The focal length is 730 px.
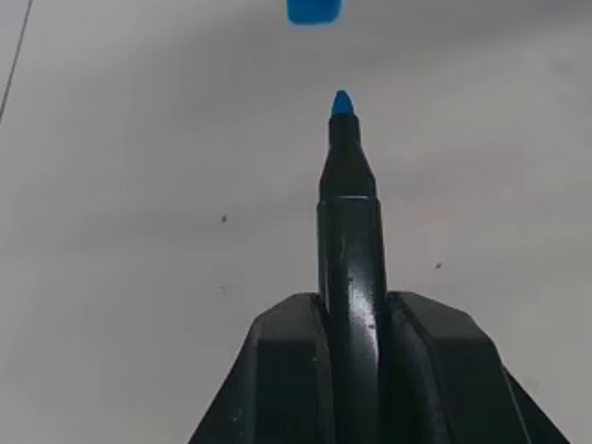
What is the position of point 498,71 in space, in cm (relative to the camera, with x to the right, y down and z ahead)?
(6.4, -4.8, 23.5)

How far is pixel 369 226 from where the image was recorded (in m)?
0.101

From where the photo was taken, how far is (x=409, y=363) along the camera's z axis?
0.259 ft

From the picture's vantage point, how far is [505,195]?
0.210m

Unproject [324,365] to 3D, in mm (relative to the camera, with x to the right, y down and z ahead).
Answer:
(3, 15, 74)

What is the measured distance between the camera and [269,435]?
65 mm

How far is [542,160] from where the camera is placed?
0.697ft

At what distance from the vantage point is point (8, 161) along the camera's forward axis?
0.288 m

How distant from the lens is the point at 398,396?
8.0 centimetres

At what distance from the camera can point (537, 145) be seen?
216mm

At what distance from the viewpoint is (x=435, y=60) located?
0.245m

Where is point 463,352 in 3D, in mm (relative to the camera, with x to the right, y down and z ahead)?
(17, 13, 75)
